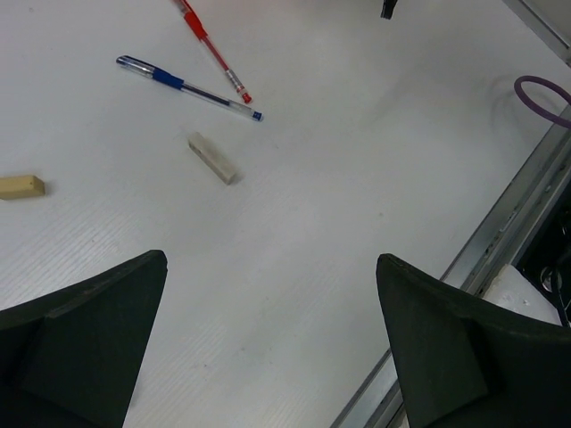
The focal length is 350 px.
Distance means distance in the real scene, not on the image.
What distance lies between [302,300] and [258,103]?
0.205 m

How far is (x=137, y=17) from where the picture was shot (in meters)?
0.354

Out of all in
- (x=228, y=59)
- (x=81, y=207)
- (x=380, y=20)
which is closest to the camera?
(x=81, y=207)

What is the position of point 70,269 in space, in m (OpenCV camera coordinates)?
(-0.180, 0.043, 0.294)

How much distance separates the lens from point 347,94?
390 millimetres

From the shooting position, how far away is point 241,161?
34.7cm

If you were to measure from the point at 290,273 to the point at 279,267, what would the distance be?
0.012 m

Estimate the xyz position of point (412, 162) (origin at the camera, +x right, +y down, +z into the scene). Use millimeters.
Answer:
(147, -64, 390)

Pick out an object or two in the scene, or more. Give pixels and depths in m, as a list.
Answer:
- red pen [214, 55]: 0.362 m
- blue pen [187, 87]: 0.346 m

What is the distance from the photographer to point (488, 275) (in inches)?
15.05

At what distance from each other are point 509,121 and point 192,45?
39.2cm

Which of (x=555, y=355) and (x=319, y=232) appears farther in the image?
(x=319, y=232)

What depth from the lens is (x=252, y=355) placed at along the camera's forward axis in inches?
12.26

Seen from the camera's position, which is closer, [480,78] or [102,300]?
[102,300]

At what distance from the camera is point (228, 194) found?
13.28 inches

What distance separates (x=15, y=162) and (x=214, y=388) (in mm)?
262

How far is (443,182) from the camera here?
0.394 m

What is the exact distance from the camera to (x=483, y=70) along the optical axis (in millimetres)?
442
